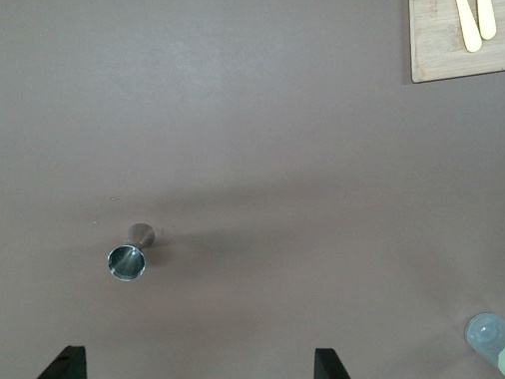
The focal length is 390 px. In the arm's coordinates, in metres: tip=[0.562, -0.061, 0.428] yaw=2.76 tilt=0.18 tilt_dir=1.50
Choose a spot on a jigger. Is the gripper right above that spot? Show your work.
Jigger: pixel (127, 262)
Going straight down, the gripper lands at: (203, 174)
Offset right in the image ≈ -0.104 m
Offset up in the image ≈ -0.096 m
Image right, in the arm's axes = (cos(yaw), sin(yaw)) = (cos(2.76), sin(2.76)) = (-0.928, 0.372)
Image up, in the arm's axes = (-sin(yaw), cos(yaw)) = (-0.372, -0.928)
Move = offset right · image right + offset up · image up = -0.104 · (-0.928, 0.372) + (-0.096) · (-0.372, -0.928) = (0.132, 0.050) m
New position = tip + move = (0.562, -0.061) + (0.132, 0.050) = (0.694, -0.011) m
Distance to move = √(0.132² + 0.050²) = 0.141 m
Lined up (within 0.02 m)? 0.141 ≥ 0.02, so no
